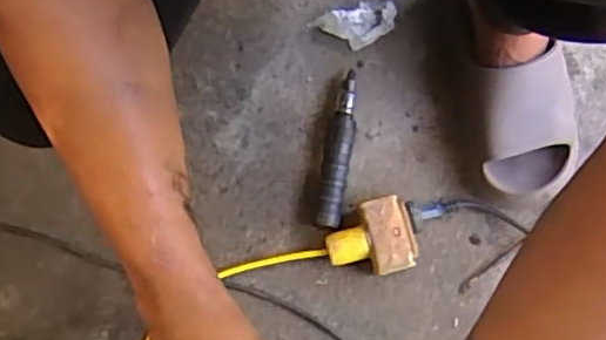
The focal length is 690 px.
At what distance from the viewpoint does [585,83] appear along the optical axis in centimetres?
75.6

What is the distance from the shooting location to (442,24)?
769mm

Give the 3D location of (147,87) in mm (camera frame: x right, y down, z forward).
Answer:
(-93, -50, 423)

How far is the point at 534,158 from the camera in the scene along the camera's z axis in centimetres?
72.7

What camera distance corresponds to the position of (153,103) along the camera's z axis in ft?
1.39

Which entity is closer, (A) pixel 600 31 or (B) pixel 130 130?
(B) pixel 130 130

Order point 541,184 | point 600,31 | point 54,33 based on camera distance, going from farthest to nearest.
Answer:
1. point 541,184
2. point 600,31
3. point 54,33

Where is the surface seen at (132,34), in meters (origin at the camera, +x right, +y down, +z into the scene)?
(-0.101, -0.081, 0.417)

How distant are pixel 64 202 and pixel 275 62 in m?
0.28

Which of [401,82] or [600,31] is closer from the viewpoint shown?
[600,31]

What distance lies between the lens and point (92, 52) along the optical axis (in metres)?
0.40

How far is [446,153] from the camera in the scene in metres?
0.74

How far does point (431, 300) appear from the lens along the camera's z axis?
728 millimetres

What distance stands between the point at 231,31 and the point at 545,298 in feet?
1.87

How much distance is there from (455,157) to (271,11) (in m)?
0.27

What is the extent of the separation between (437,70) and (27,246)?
480 millimetres

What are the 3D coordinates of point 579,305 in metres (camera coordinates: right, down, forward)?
(0.115, 0.057, 0.283)

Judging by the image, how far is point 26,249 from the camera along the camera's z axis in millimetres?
756

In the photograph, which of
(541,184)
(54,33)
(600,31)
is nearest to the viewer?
(54,33)

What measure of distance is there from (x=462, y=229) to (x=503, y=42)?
20.2 cm

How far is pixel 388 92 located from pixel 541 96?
169 mm

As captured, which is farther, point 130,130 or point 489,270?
point 489,270

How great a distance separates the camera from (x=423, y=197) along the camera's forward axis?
2.430ft
